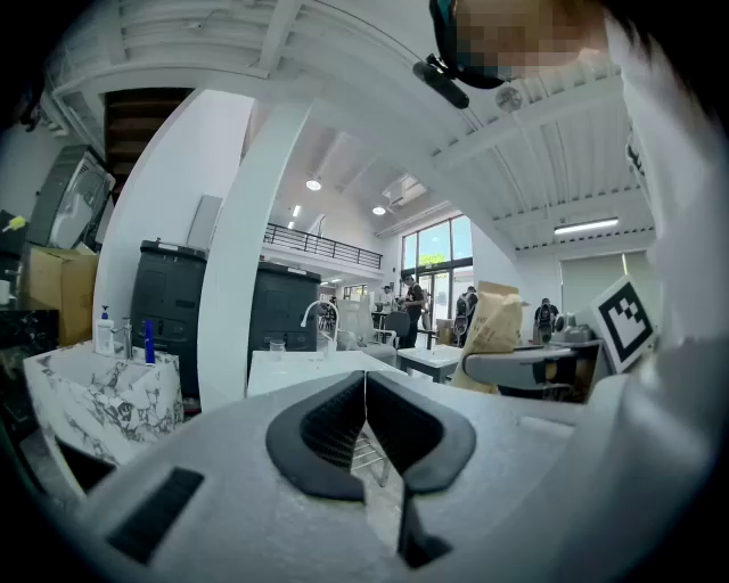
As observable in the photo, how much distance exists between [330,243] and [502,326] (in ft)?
22.025

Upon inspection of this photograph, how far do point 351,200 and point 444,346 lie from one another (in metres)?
6.542

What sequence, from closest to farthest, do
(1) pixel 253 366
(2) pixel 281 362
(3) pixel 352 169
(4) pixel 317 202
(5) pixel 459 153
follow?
(1) pixel 253 366 → (2) pixel 281 362 → (5) pixel 459 153 → (3) pixel 352 169 → (4) pixel 317 202

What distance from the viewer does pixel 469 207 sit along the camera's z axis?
7.491 feet

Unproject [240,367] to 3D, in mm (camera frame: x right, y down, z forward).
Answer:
(-567, 371, 657)

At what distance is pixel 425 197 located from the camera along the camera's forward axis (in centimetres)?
559.4

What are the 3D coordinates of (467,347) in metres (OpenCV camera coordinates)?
(0.114, 0.067, 0.168)

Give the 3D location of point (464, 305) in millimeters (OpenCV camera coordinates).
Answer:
(2273, 422, 3580)

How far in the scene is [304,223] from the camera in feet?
19.837

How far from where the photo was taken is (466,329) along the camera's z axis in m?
3.547

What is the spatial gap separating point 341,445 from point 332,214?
6.985 m

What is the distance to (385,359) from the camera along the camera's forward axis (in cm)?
158.6

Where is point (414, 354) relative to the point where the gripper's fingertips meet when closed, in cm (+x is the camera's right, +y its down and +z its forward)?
(42.1, 52.4, 127.7)

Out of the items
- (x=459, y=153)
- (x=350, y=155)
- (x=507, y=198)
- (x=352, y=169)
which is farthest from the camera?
(x=352, y=169)

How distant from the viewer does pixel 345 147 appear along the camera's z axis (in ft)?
13.834

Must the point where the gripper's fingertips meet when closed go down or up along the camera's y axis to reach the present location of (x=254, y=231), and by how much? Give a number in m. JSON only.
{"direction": "up", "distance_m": 0.314}

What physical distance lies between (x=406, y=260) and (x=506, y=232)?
14.101 ft

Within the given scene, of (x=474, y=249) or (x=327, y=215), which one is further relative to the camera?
(x=327, y=215)

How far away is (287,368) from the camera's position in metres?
0.791

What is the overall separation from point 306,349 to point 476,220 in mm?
3083

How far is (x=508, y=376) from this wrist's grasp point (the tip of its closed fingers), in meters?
0.125

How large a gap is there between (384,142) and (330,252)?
5.250m

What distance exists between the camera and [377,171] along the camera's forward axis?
4.988 meters

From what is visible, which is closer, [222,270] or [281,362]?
[222,270]

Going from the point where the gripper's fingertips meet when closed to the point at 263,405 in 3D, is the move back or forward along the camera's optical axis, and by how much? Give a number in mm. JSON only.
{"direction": "back", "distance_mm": 48}

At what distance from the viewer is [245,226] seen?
686 millimetres

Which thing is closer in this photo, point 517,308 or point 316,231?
point 517,308
